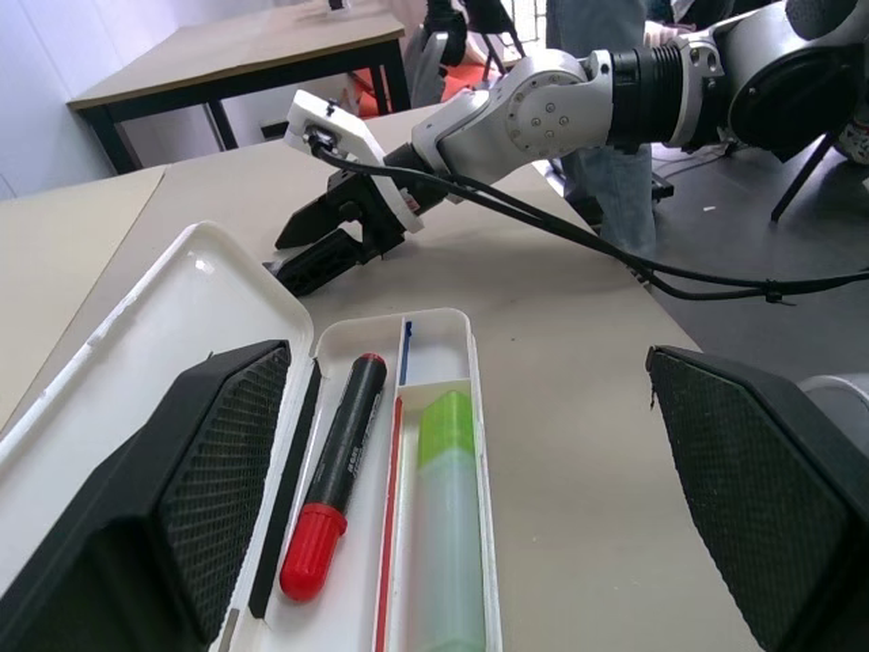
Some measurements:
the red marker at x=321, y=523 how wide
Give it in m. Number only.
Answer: 0.017
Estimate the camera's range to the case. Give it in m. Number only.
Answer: 0.257
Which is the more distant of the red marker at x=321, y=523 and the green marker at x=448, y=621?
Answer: red marker
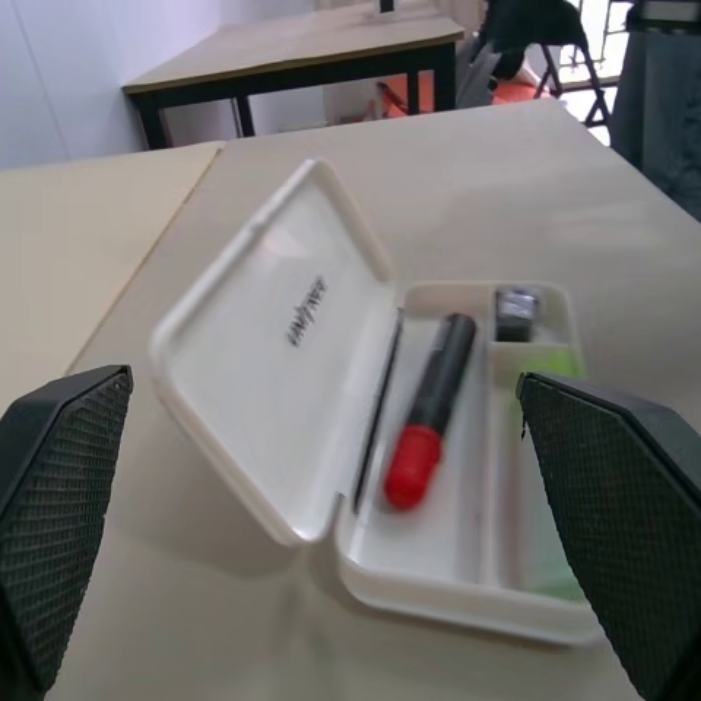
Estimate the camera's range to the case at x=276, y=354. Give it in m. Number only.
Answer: 0.213
